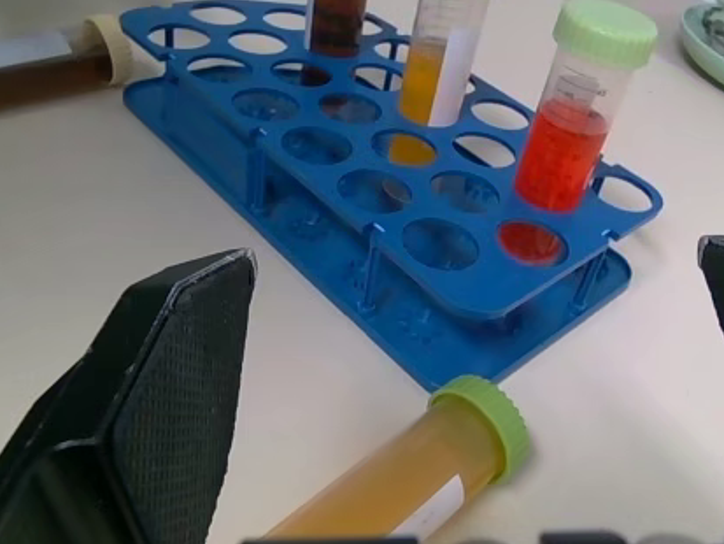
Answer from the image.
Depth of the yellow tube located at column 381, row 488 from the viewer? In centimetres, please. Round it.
19 centimetres.
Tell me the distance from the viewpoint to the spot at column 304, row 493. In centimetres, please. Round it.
Close to 21 centimetres.
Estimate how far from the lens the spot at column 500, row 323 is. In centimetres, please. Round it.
Depth: 27 centimetres.
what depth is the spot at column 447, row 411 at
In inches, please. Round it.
Roughly 8 inches.
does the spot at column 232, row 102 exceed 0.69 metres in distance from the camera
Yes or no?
no
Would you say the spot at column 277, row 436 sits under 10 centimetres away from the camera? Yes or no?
no
